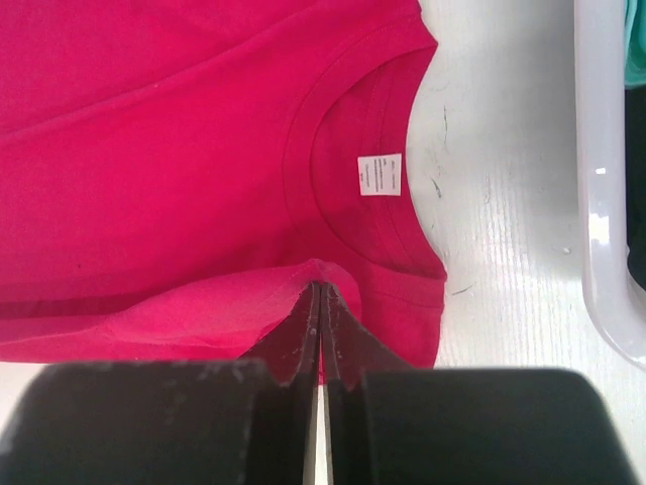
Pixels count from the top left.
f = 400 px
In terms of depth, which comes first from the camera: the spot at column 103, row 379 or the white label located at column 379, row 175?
The spot at column 103, row 379.
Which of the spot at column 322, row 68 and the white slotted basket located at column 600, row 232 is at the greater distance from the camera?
The spot at column 322, row 68.
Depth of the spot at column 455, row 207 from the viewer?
~24.7 centimetres.
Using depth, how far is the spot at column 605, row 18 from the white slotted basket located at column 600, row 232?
~6.7 centimetres.
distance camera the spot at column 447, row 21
~23.1 centimetres.
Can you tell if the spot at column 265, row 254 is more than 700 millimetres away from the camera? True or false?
False.
